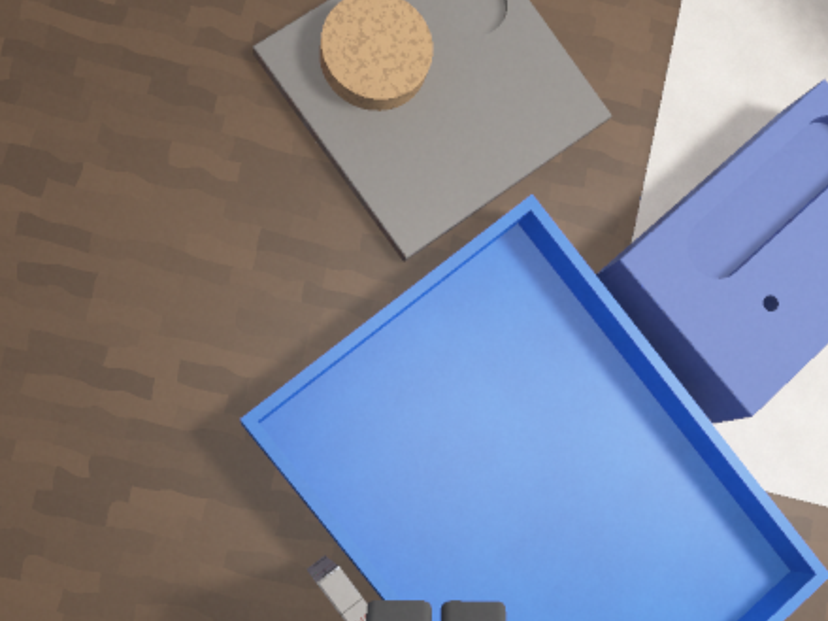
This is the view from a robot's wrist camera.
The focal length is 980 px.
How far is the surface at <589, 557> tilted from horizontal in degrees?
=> Roughly 0°.
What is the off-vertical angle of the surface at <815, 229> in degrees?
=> Roughly 90°.
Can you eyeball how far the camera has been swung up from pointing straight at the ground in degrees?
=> Roughly 14°.
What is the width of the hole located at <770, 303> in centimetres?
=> Roughly 0.8 cm.
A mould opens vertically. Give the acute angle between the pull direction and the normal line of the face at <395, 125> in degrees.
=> Roughly 0°.
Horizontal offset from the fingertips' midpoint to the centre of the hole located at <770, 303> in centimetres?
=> Roughly 23.1 cm.
